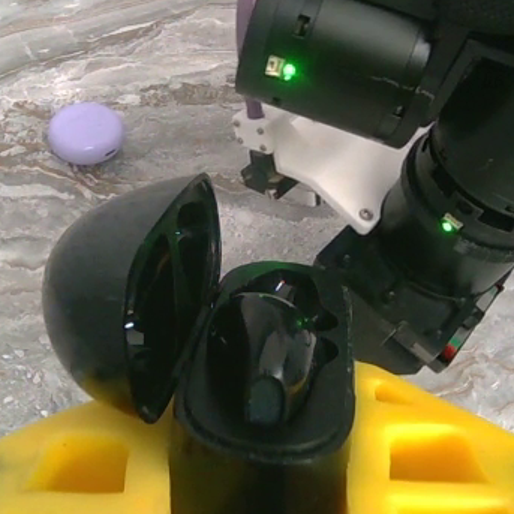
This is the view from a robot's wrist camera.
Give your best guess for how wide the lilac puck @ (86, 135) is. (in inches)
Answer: About 1.9 in, judging by the image.
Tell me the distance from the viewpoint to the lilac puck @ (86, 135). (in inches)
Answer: 15.0 in.
